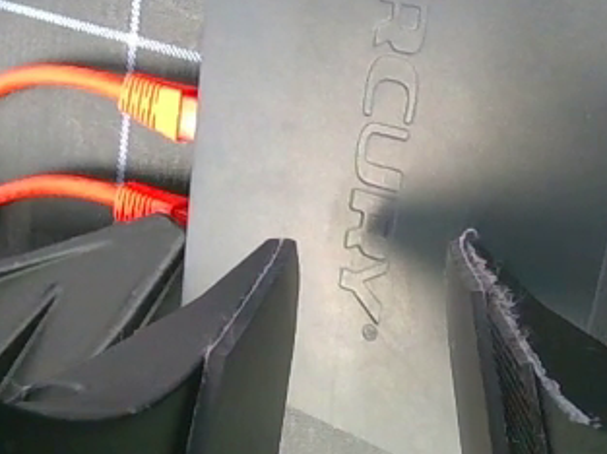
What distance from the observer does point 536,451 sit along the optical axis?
0.07 metres

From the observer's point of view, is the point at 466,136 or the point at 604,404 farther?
the point at 466,136

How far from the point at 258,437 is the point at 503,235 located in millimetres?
61

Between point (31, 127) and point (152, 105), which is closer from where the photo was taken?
point (152, 105)

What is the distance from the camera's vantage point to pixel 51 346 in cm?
19.7

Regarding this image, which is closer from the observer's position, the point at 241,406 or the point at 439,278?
the point at 241,406

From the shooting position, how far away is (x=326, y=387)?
17.6 cm

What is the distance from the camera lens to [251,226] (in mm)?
178

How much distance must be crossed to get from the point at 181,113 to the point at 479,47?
0.08m

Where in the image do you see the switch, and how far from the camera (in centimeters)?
(419,0), 14.3 centimeters

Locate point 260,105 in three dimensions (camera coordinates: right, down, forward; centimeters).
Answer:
(-0.9, -2.7, 16.9)

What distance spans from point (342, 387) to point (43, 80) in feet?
0.44

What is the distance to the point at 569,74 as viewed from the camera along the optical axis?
0.426 ft

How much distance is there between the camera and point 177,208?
207 millimetres

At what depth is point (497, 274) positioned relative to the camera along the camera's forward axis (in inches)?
4.83

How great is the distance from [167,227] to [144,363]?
109 millimetres

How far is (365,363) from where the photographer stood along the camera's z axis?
168mm

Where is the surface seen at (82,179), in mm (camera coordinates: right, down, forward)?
(-66, -15, 236)
